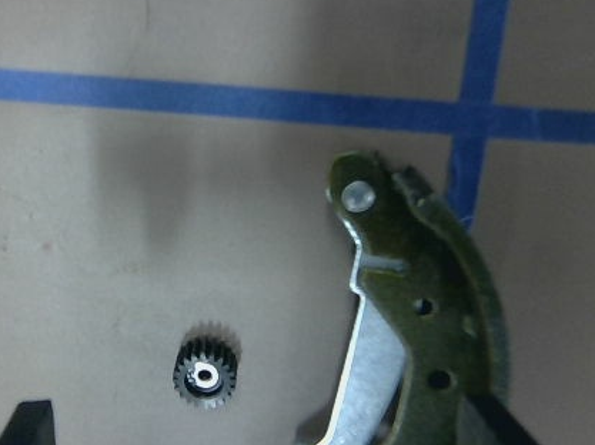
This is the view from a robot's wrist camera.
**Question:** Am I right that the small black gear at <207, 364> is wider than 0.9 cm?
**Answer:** yes

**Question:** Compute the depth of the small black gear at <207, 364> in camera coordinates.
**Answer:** 0.223 m

